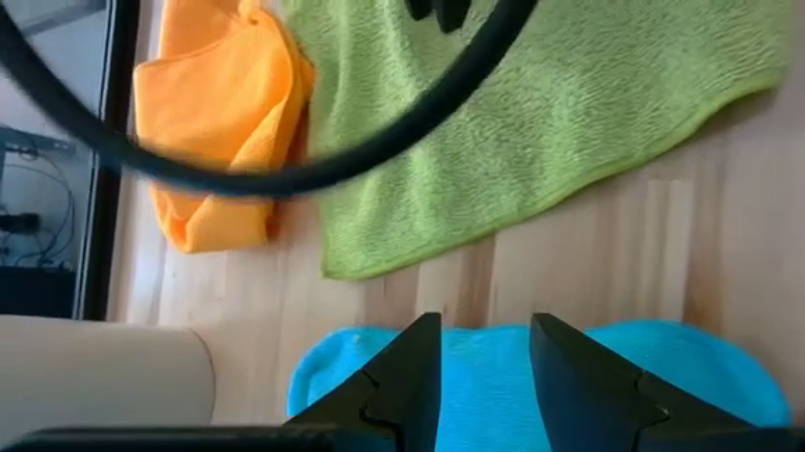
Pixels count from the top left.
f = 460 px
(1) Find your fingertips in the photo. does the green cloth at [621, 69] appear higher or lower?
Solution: higher
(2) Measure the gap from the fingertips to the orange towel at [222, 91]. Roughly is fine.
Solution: ~29 cm
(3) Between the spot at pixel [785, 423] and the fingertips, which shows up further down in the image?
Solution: the spot at pixel [785, 423]
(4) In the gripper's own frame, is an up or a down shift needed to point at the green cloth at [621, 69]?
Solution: up
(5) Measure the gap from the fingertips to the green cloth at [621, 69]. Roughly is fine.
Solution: ~15 cm
